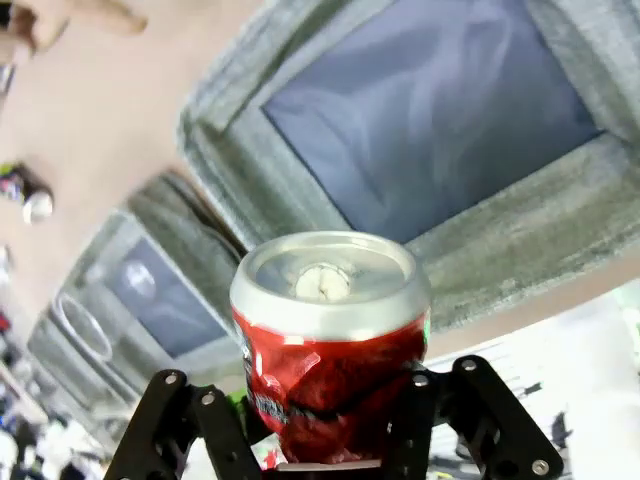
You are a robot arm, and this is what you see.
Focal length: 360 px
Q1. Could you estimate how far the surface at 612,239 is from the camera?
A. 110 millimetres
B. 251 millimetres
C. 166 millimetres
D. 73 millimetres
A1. C.

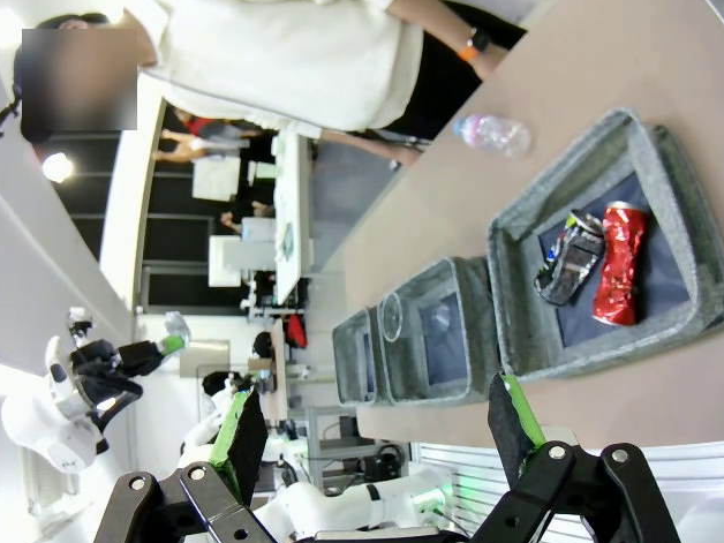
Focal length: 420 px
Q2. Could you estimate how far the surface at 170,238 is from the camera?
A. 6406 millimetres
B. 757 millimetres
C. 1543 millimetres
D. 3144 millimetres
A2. A.

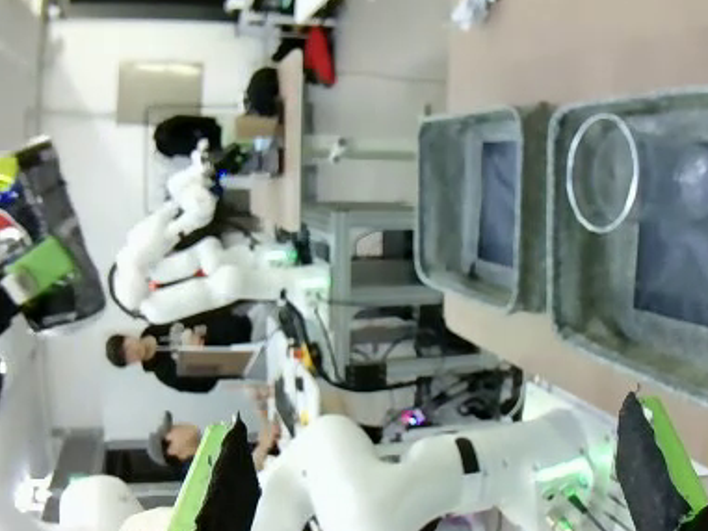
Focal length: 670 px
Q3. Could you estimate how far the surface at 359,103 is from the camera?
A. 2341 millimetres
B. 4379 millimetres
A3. B.

